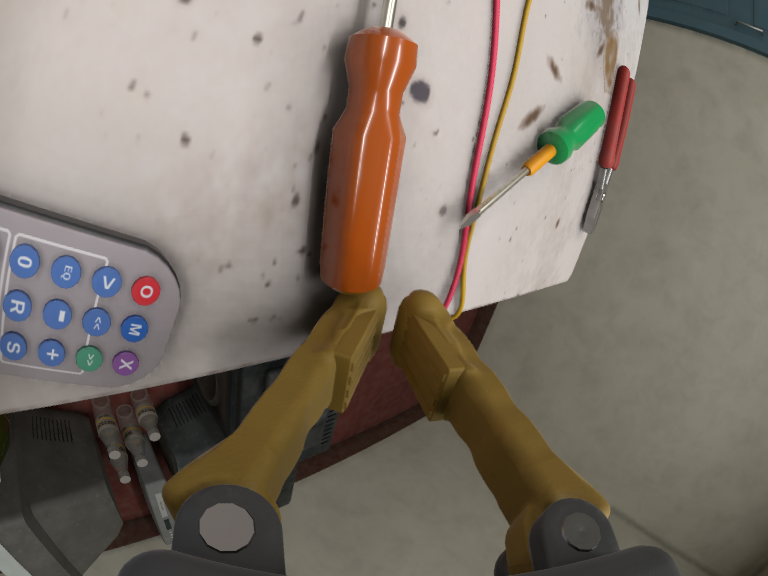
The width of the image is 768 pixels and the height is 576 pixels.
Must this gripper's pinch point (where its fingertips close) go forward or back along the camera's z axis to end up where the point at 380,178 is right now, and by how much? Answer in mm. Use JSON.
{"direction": "back", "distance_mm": 40}

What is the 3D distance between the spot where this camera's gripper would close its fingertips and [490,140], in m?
0.096

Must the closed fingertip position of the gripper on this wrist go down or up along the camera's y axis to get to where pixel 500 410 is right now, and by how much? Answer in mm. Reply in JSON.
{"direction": "down", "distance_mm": 20}

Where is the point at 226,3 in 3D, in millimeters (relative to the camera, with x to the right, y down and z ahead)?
(-36, -65, 60)

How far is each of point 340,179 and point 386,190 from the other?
0.013 metres

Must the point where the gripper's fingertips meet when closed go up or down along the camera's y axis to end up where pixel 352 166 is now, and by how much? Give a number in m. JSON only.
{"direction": "up", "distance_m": 0.043}

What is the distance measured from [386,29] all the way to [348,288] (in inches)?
2.95

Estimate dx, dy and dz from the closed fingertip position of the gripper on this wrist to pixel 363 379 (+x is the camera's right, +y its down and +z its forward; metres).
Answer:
(-0.094, 0.404, 1.495)

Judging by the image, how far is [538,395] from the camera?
6.425 ft

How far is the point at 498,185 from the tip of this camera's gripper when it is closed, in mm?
98

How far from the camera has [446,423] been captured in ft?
6.954

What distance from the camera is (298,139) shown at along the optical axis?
93 mm

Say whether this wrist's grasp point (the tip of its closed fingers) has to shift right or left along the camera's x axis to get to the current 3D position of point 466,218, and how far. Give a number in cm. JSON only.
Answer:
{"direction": "right", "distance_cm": 3.4}

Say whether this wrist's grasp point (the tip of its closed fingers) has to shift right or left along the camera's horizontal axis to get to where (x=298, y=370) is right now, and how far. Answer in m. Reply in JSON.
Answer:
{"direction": "left", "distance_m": 0.022}

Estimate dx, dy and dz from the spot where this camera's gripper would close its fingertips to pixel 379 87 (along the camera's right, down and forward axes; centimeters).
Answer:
(-0.2, -6.3, -5.1)

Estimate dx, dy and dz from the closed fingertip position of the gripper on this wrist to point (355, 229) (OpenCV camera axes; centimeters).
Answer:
(-0.9, -2.8, -3.4)

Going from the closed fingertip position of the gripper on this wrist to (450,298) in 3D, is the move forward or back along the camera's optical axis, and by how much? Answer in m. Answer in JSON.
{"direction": "forward", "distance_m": 0.049}

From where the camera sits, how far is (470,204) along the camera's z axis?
161 millimetres

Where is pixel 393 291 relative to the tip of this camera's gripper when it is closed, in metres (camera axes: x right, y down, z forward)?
(0.003, -0.010, 0.021)

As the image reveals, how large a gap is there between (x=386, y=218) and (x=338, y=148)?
2.4 cm
